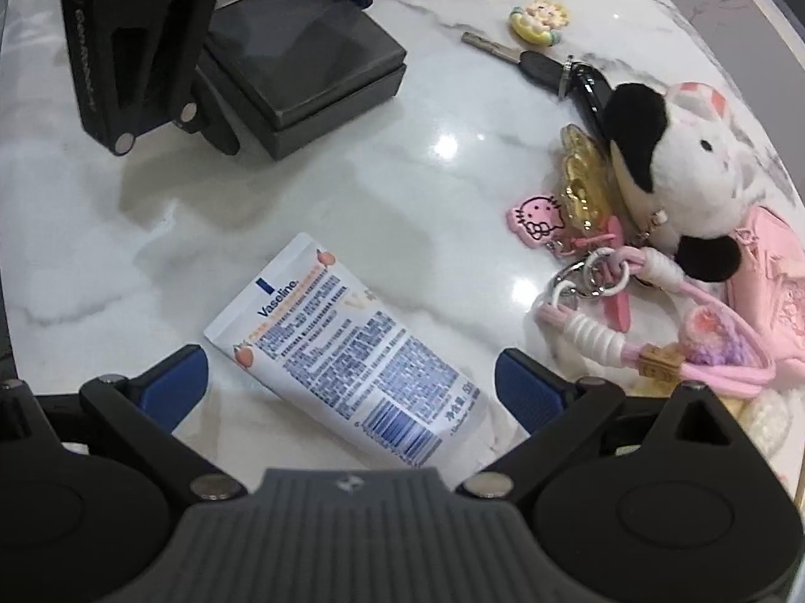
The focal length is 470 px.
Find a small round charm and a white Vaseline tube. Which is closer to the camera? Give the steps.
Small round charm: at (538, 20), depth ≈ 25.0 cm
White Vaseline tube: at (355, 358), depth ≈ 15.8 cm
Comparison: 15.8 < 25.0
Answer: white Vaseline tube
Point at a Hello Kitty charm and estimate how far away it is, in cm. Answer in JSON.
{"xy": [538, 218], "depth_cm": 20.9}
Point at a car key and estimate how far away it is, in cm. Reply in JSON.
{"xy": [538, 63], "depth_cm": 24.8}
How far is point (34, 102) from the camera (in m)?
0.195
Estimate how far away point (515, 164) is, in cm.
22.4
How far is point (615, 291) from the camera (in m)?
0.186
